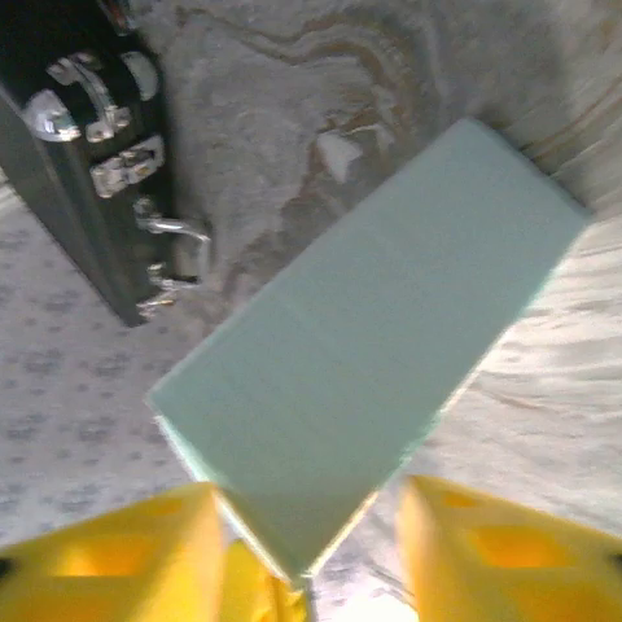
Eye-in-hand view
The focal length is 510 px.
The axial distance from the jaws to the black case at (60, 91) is 0.17 meters.
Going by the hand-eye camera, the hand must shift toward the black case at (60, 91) up.
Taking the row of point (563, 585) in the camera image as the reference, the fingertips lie above it.
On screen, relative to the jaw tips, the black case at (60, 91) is higher.
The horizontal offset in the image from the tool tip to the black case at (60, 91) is 0.11 meters to the left.
